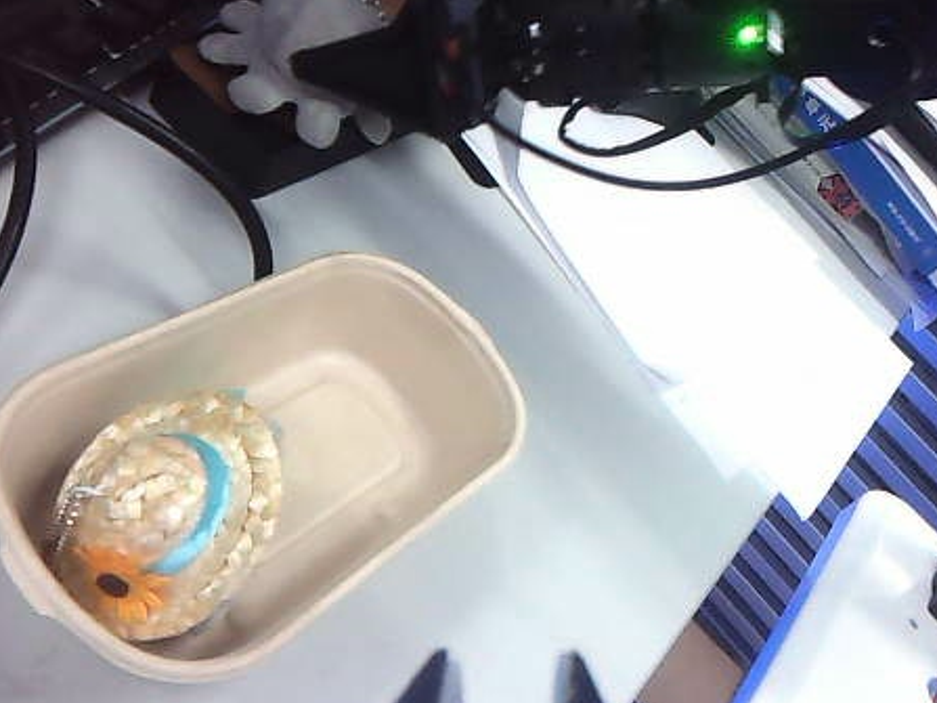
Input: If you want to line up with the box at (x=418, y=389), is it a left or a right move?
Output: Pretty sure it's left.
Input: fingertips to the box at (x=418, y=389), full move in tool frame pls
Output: You'd move 2.8 inches to the left, 6.2 inches down and 10.6 inches forward.
